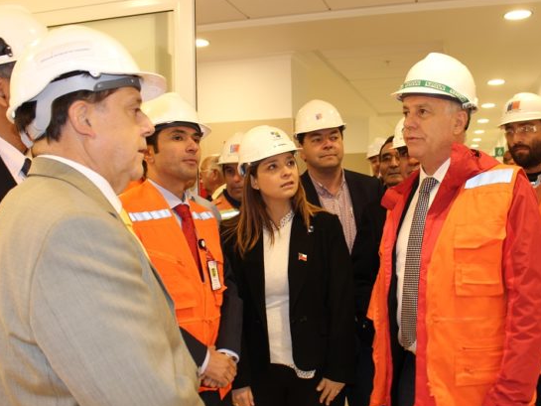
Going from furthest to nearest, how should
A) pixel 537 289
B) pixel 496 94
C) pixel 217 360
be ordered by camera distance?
pixel 496 94 > pixel 217 360 > pixel 537 289

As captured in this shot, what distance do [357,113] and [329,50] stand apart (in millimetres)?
5158

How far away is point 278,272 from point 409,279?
2.15 feet

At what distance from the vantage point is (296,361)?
2366 millimetres

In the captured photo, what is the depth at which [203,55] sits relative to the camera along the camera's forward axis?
6053 mm

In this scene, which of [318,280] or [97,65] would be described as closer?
[97,65]

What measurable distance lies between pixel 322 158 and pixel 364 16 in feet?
6.79

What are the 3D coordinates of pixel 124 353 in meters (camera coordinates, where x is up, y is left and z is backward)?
(-0.26, 0.25, -0.97)

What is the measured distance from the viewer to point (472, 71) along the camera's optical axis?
705cm

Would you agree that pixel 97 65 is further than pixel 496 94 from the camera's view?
No

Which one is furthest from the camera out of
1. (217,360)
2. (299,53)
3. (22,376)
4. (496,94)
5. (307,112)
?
(496,94)

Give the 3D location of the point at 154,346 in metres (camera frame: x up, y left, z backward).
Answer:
(-0.26, 0.21, -1.02)

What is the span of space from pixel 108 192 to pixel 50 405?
0.42 m

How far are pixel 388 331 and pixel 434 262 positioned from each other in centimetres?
37

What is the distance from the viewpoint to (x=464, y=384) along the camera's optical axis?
1.76m

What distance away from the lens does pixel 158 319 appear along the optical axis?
107 centimetres

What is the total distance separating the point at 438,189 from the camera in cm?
198

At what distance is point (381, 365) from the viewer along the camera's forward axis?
2.08 m

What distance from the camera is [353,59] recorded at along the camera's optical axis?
6.64 meters

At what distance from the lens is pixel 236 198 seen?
402 cm

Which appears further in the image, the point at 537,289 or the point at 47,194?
the point at 537,289

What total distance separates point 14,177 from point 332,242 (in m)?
1.31

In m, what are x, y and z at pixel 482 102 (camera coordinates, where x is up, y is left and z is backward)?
(1.79, -3.80, -9.84)
